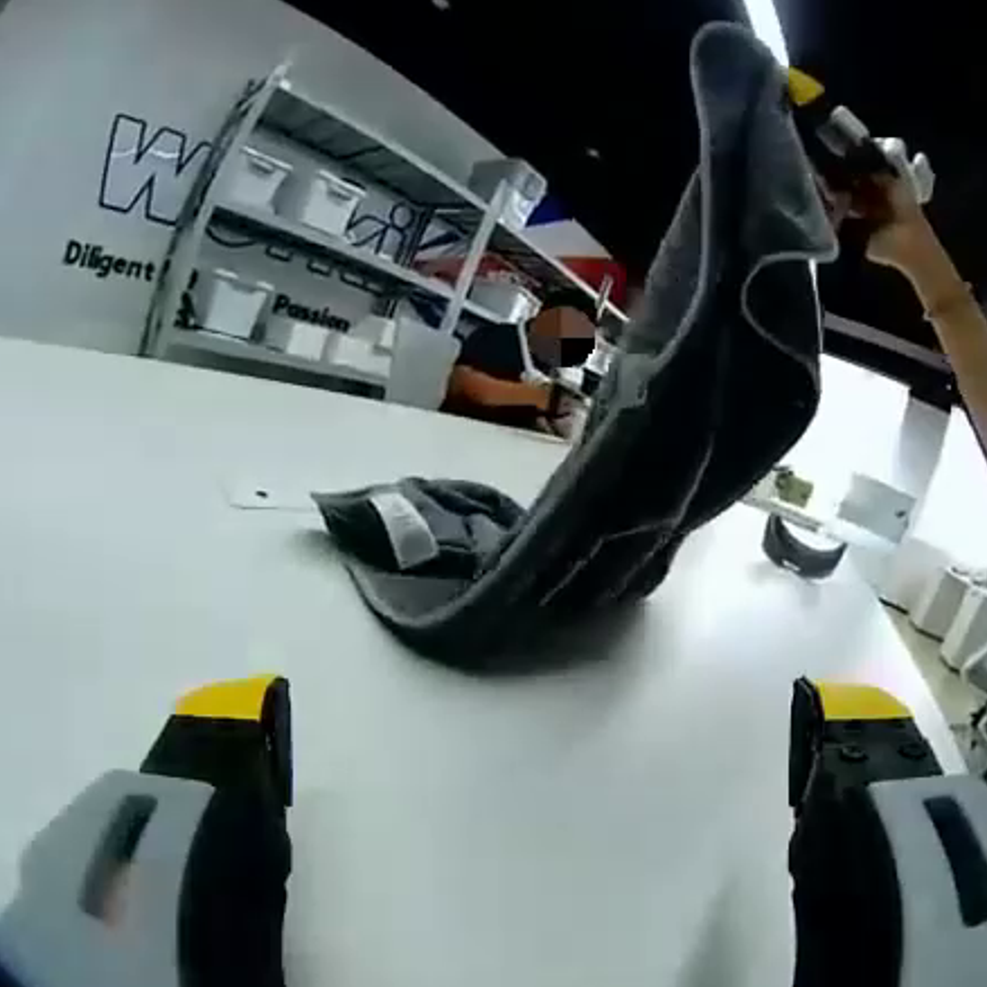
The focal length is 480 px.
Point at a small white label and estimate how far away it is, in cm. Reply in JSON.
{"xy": [415, 546], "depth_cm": 29.3}
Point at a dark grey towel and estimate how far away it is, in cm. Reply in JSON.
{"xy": [510, 587], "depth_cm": 23.1}
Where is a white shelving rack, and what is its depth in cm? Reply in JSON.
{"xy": [273, 107], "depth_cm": 138.1}
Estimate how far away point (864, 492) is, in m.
4.843
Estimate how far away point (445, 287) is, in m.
2.398
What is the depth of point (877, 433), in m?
5.128
